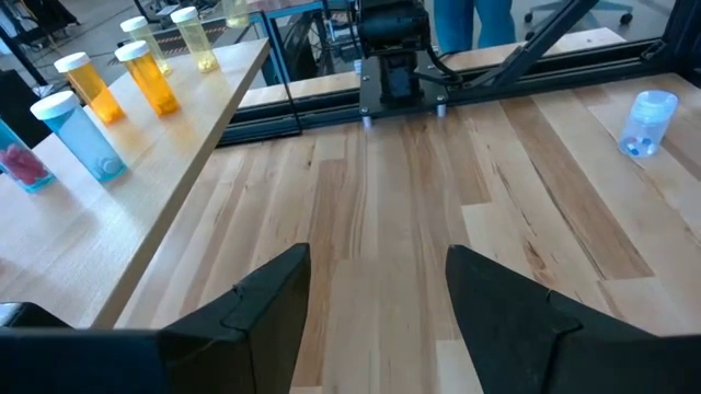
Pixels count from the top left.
Q: Which is closer to where the photo was taken from, the white cap seen at (61, 102) or the yellow bottle seen at (133, 54)?
A: The white cap.
Q: For my lab report, what is the width of the yellow bottle seen at (133, 54)?
A: 2.3cm.
